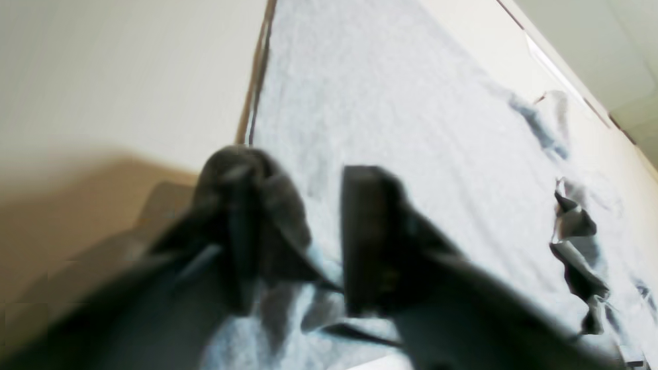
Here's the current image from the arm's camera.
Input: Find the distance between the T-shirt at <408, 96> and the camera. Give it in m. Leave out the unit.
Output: 0.302
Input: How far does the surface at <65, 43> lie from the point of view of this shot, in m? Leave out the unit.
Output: 0.148
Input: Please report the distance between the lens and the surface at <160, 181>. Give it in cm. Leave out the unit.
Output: 15.0
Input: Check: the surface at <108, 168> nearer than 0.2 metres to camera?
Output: Yes.
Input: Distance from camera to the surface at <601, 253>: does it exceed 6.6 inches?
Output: Yes.
